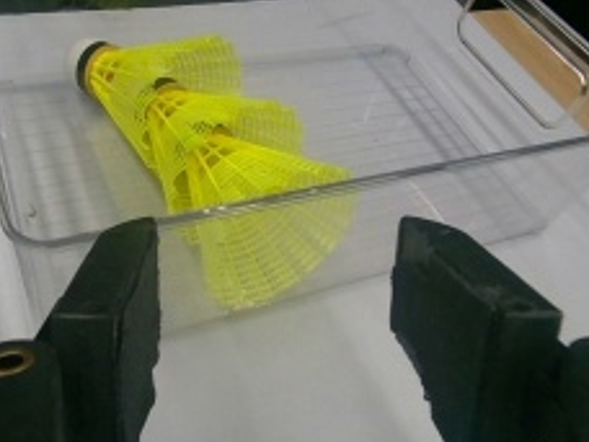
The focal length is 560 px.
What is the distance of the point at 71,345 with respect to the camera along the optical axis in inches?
2.57

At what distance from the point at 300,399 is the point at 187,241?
87 millimetres

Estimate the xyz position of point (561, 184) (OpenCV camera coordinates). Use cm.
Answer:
(11.3, -1.5, 25.4)

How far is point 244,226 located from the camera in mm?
164

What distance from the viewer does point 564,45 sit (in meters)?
0.279

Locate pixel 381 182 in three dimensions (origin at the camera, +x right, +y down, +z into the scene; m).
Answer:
(0.026, -0.012, 0.178)

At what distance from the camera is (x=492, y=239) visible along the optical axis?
27.9 centimetres

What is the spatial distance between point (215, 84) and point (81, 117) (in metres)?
0.071

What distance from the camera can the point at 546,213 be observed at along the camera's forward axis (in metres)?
0.282

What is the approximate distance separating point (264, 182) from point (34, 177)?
11.0 centimetres

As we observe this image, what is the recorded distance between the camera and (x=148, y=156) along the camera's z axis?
227 mm

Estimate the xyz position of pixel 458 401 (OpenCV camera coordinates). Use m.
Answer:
(0.022, 0.025, 0.080)

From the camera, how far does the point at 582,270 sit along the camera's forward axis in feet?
0.964

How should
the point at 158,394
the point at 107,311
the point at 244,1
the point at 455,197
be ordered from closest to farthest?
the point at 107,311
the point at 158,394
the point at 455,197
the point at 244,1

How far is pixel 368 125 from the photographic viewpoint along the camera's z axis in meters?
0.319

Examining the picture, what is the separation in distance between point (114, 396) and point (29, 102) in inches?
9.21

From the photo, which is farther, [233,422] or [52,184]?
[52,184]

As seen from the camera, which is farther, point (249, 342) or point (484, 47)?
point (484, 47)

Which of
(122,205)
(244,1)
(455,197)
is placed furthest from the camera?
(244,1)

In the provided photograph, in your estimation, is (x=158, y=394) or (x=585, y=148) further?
(x=585, y=148)

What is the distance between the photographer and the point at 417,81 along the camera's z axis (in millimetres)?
358

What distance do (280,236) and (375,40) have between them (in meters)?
0.232

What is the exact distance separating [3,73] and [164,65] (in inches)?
3.69
